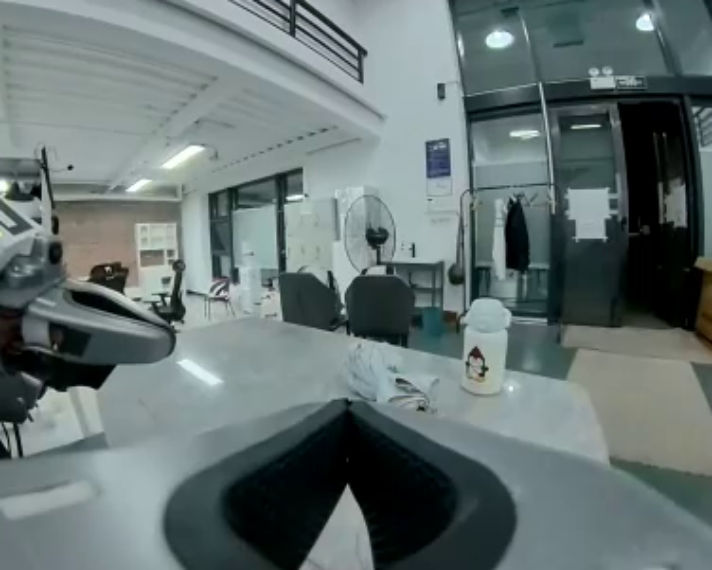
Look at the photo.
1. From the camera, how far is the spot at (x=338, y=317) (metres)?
2.061 metres
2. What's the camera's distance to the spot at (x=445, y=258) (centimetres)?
320.4 centimetres
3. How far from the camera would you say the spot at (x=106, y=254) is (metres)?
4.361 metres
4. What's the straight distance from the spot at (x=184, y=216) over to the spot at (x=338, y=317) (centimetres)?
458.5 centimetres
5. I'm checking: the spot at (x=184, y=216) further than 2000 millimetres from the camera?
yes
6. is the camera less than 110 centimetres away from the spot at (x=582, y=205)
no
